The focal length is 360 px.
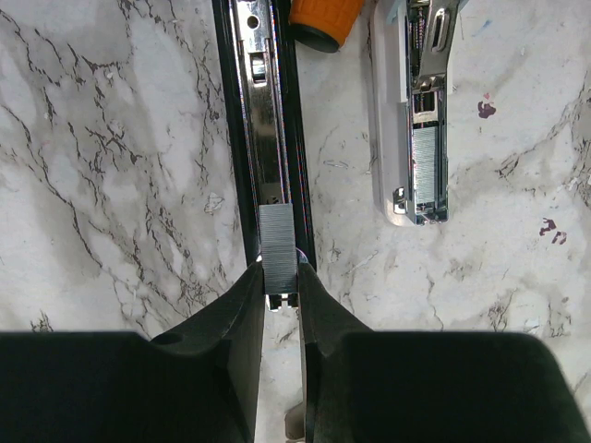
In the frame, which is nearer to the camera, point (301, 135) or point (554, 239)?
point (301, 135)

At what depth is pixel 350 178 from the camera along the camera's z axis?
183 millimetres

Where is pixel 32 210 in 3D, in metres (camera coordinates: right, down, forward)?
(-0.132, -0.007, 0.177)

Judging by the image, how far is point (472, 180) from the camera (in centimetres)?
18.8

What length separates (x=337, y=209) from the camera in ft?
0.62

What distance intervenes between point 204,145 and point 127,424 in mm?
151

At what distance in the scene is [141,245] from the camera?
0.19 m

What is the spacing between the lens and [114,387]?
0.03 metres

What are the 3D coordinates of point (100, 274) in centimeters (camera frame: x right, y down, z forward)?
(-10.6, 2.6, 19.2)

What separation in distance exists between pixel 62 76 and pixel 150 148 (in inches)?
1.82

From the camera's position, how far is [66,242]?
0.18 m

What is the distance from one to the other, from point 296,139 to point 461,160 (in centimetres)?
8.8

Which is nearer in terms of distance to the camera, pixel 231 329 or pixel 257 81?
pixel 231 329

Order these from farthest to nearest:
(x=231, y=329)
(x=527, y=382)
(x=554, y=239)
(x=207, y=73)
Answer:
(x=554, y=239) → (x=207, y=73) → (x=231, y=329) → (x=527, y=382)

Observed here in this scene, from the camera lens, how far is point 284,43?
0.14m

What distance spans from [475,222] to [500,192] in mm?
20

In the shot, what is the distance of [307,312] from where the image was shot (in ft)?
0.30

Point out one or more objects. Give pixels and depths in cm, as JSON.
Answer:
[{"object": "black stapler", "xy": [270, 112], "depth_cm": 14.4}, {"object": "pale teal bar", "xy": [420, 120], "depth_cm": 15.0}]
